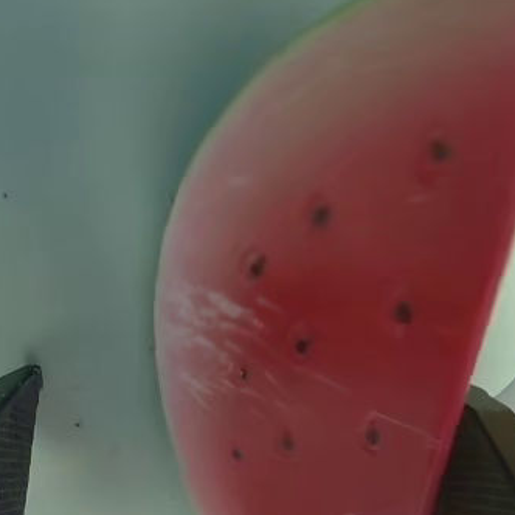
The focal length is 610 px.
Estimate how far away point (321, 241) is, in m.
0.09
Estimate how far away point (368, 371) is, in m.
0.09
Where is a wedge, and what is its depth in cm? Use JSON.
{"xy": [318, 289], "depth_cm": 9.0}
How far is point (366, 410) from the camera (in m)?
0.09
